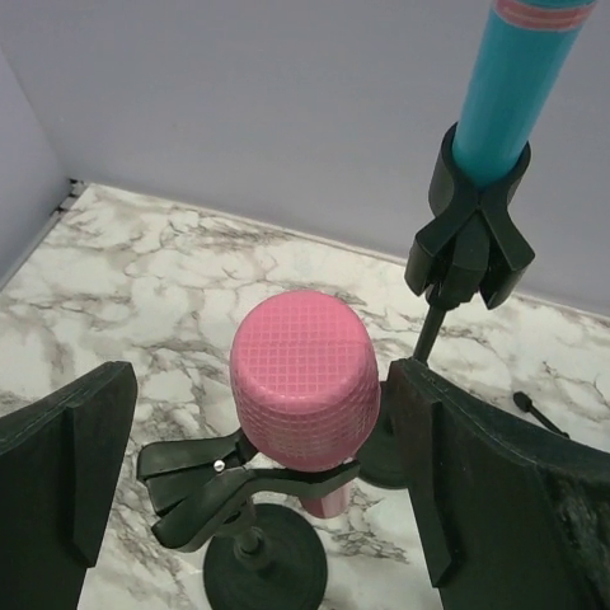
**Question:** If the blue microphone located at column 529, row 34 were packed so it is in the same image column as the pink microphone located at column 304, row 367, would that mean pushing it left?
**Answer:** yes

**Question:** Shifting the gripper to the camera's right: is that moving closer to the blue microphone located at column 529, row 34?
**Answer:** yes

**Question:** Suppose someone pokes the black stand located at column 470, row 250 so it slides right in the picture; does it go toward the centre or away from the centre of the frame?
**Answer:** away from the centre

